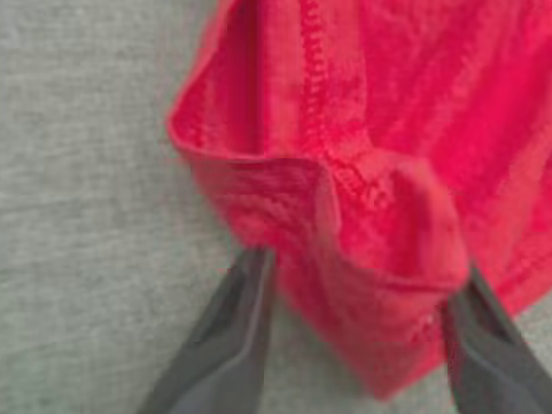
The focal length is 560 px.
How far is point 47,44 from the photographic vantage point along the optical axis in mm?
135

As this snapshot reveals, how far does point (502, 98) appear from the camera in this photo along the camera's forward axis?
0.143 m

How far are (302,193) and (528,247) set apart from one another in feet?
0.222

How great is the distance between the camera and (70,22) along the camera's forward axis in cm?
13.8

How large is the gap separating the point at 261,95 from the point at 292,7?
0.020 metres

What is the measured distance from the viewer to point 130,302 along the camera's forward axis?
0.117 m

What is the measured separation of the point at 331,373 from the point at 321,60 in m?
0.068

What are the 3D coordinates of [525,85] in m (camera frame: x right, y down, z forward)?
(0.068, -0.033, 0.146)

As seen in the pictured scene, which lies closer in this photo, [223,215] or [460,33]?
[223,215]

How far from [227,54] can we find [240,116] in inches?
0.51

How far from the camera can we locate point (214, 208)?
127 millimetres

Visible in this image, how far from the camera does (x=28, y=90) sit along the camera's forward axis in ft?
0.426

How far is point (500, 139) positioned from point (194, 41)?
8.0 centimetres

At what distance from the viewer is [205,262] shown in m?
0.123

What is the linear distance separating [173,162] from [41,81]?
3.2 centimetres

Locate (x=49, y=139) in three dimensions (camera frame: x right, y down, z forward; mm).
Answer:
(-46, -14, 126)

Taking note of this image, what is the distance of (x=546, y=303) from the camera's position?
0.449 ft

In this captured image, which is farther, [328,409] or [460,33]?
[460,33]

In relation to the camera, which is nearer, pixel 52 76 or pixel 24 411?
pixel 24 411

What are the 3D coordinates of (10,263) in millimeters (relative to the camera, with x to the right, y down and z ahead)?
(-49, 11, 116)

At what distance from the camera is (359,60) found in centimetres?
12.8
